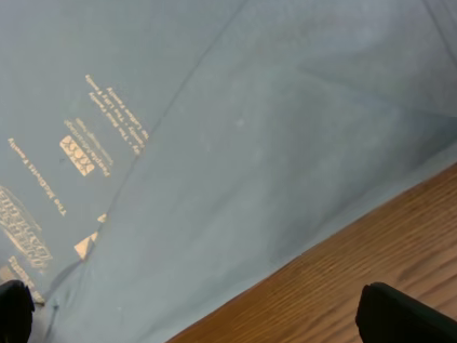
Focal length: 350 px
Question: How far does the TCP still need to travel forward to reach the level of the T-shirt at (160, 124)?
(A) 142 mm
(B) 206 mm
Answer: (B) 206 mm

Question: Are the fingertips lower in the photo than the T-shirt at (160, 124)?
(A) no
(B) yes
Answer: (B) yes

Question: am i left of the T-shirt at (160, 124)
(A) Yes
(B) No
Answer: (B) No

